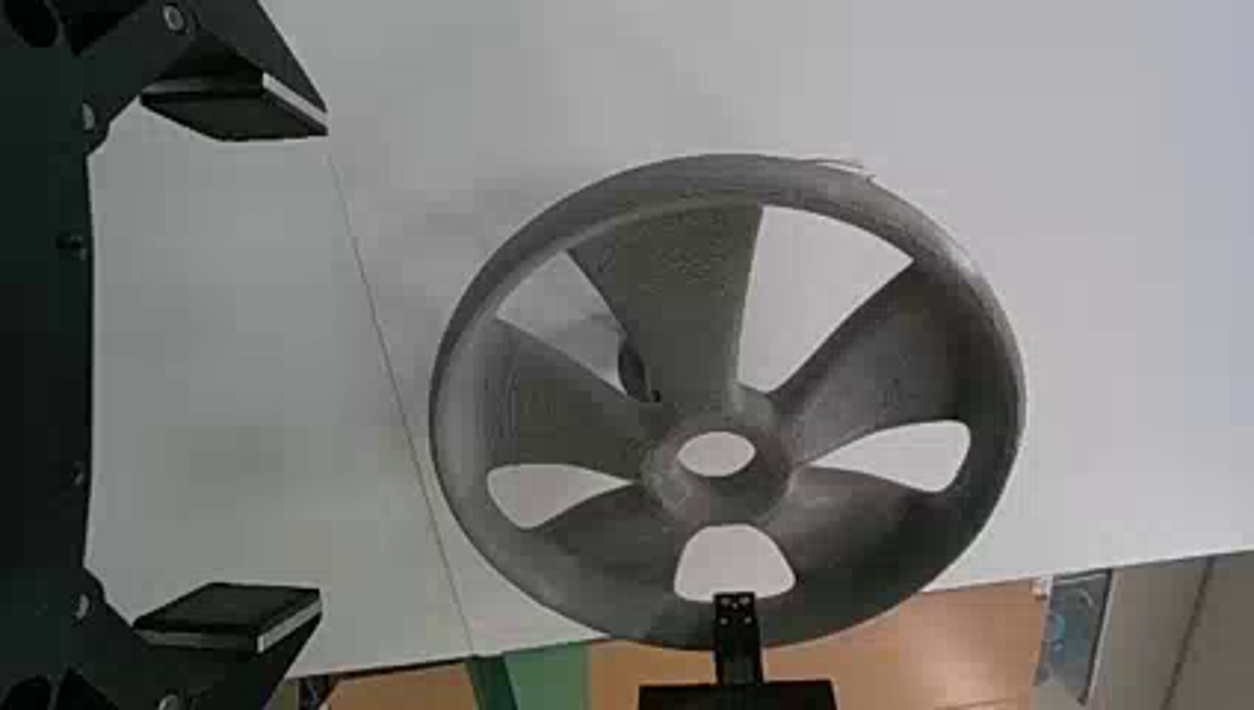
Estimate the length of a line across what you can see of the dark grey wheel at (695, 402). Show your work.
Real size ≈ 26.7 cm
Opposite edges: (433, 402), (1021, 402)
Apparent size = 1021 − 433 = 588 px
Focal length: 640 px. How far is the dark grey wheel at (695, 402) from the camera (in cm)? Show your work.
Distance = focal length × real size ÷ apparent size = 640 × 26.7 ÷ 588 = 29.1 cm
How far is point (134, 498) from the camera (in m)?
0.486
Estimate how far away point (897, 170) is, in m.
0.419
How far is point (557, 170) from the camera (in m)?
0.407
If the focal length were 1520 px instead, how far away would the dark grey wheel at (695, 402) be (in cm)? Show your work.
Distance = focal length × real size ÷ apparent size = 1520 × 26.7 ÷ 588 = 69.0 cm
